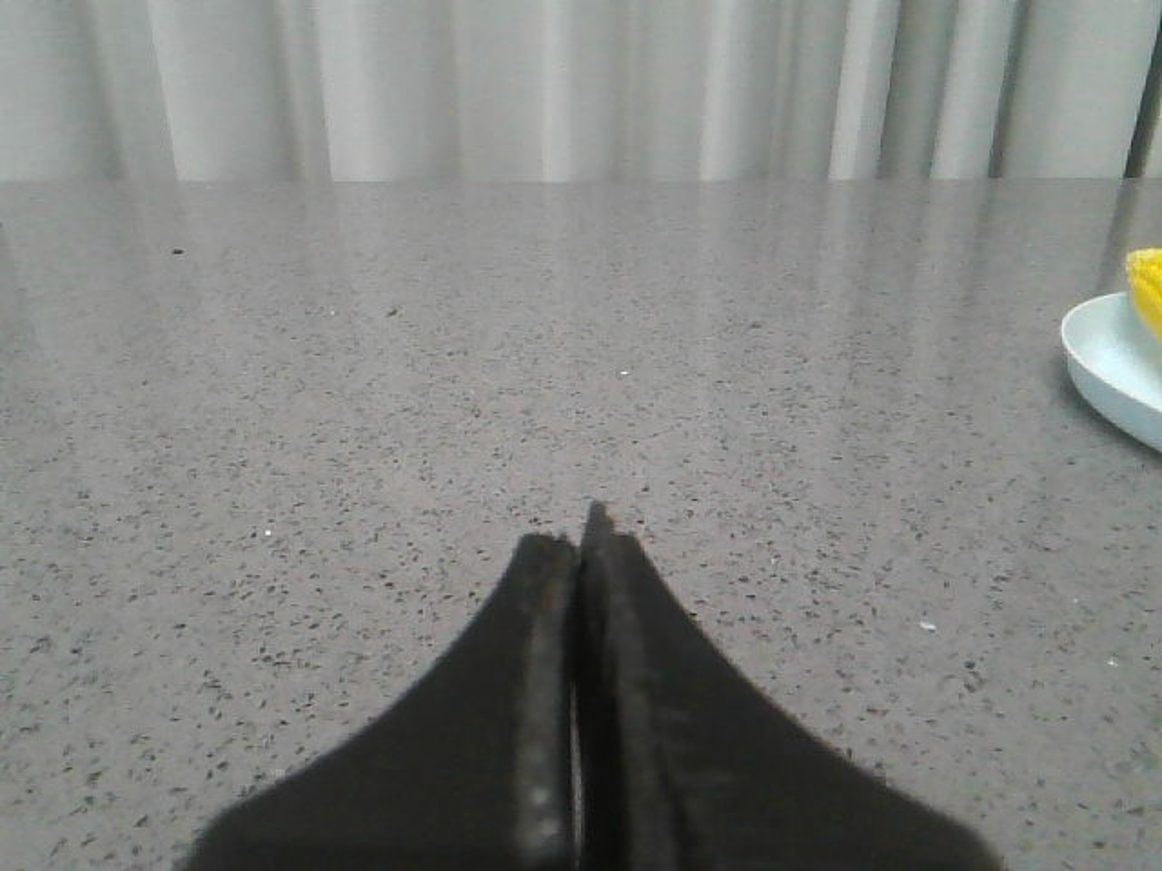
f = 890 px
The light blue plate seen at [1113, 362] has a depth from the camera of 377 mm.
